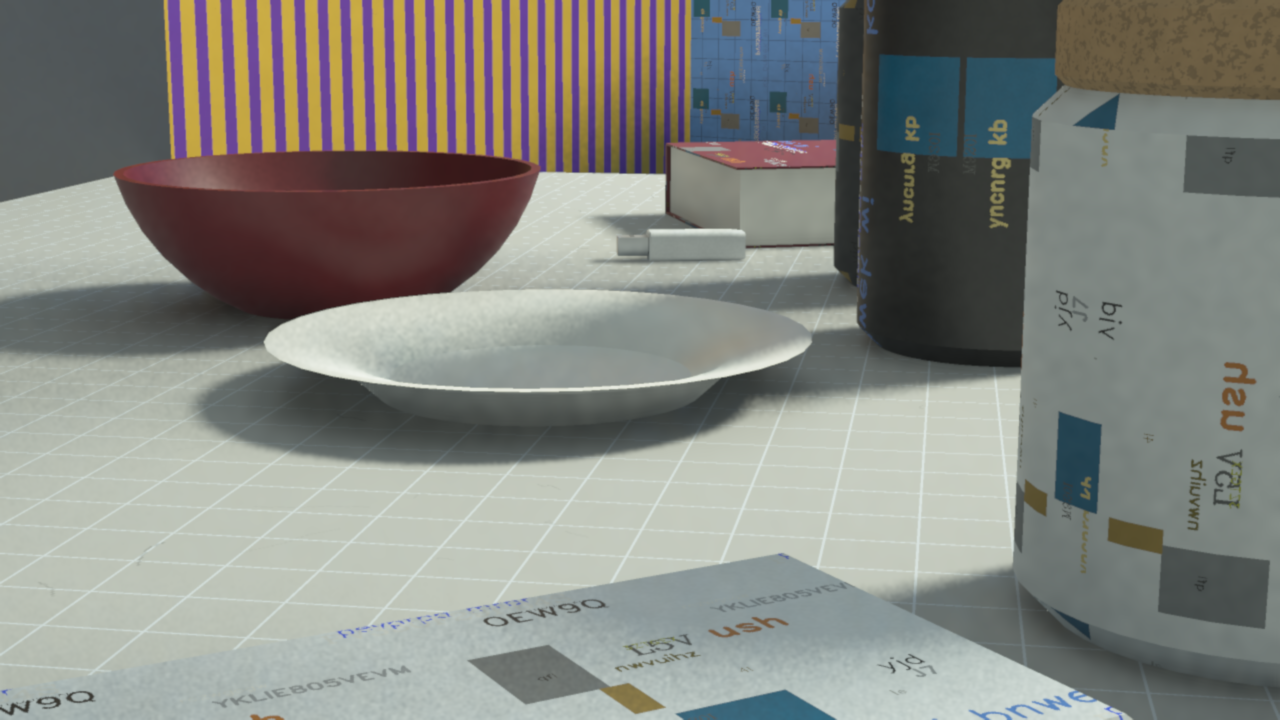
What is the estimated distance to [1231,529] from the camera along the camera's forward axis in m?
0.275

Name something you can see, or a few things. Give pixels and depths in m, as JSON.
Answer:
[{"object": "bowl", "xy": [327, 230], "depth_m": 0.550}]

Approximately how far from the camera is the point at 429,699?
0.697 ft

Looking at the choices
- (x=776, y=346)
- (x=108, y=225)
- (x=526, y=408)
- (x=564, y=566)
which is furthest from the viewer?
(x=108, y=225)

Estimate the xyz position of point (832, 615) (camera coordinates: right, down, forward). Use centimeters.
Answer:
(2.5, 3.3, 24.1)

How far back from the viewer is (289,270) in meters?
0.560

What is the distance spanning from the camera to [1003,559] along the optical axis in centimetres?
34.6

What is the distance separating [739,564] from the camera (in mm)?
262

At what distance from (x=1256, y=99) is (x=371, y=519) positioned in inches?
7.45

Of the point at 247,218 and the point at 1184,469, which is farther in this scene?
the point at 247,218

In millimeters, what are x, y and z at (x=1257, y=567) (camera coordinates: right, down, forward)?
(91, 31, 275)

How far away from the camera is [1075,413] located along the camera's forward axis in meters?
0.291

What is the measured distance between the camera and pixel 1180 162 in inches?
10.64

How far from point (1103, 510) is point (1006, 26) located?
237 millimetres

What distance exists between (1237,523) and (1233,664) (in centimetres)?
2.3

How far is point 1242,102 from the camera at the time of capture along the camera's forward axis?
10.56 inches

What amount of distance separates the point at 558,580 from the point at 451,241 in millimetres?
254

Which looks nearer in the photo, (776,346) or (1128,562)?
(1128,562)
